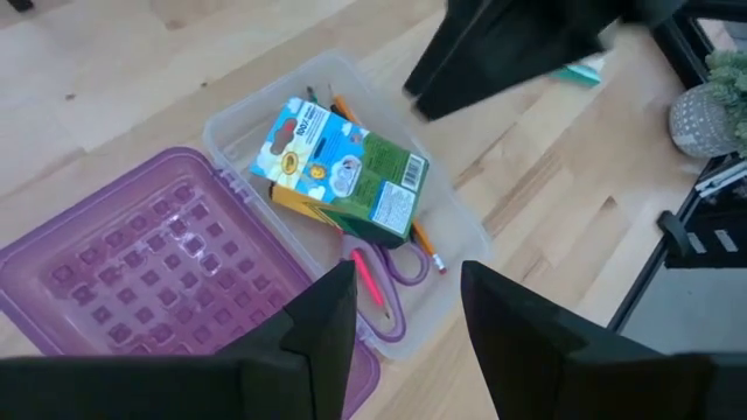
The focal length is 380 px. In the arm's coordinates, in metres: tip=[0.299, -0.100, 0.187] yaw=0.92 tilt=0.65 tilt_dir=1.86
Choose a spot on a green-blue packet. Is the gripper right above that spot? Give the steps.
Green-blue packet: pixel (344, 169)
Where the gripper would land: (288, 277)
Offset right in the picture ≈ 0.030 m
Offset up in the picture ≈ 0.074 m
Picture right, in the arm's axes = (cos(yaw), sin(yaw)) = (cos(0.92), sin(0.92)) = (0.606, 0.796)
Picture up, in the arm's axes = (-sin(yaw), cos(yaw)) = (-0.796, 0.606)
Move = offset right * picture right + offset up * picture up = 0.030 * (0.606, 0.796) + 0.074 * (-0.796, 0.606) = (-0.041, 0.069) m
Target = tip + move = (0.299, -0.100) + (-0.041, 0.069) = (0.258, -0.031) m
Length of the move = sqrt((-0.041)^2 + 0.069^2) = 0.080 m
Lined up (within 0.02 m)? 0.080 >= 0.02, so no
